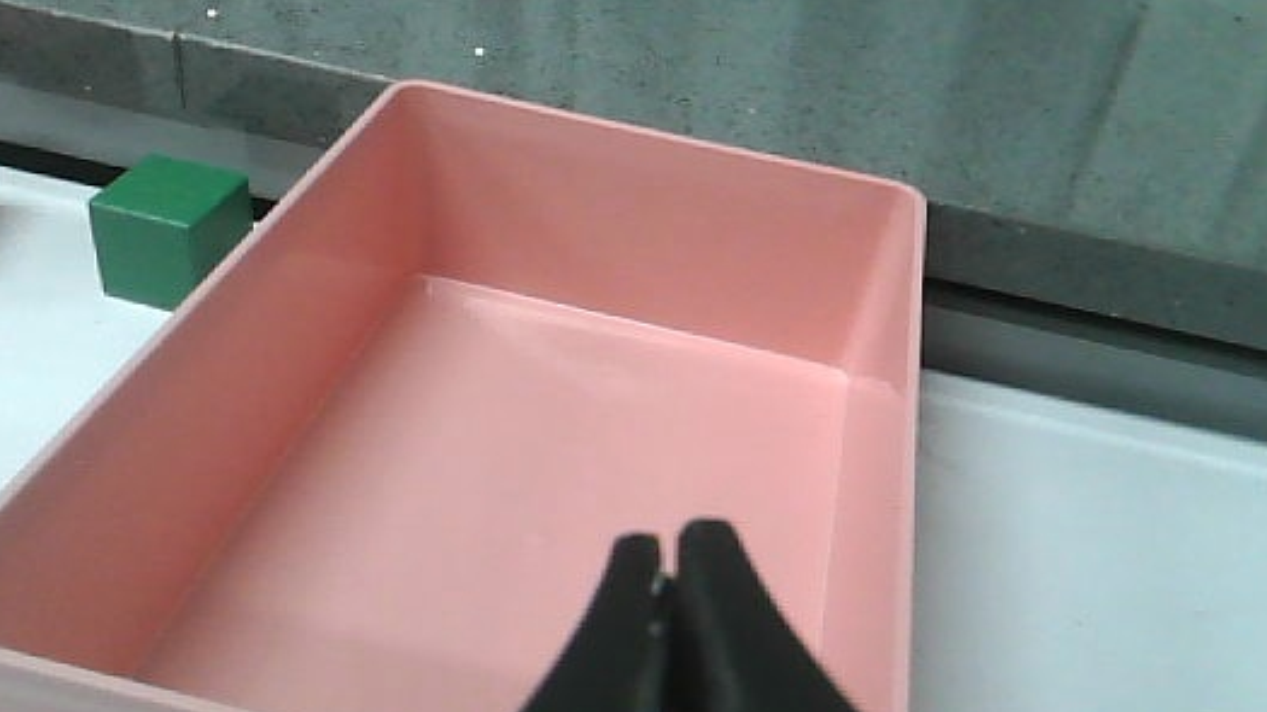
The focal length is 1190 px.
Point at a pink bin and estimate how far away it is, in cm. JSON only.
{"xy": [520, 334], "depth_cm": 55.5}
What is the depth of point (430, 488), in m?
0.466
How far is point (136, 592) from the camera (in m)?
0.376
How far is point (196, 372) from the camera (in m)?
0.389
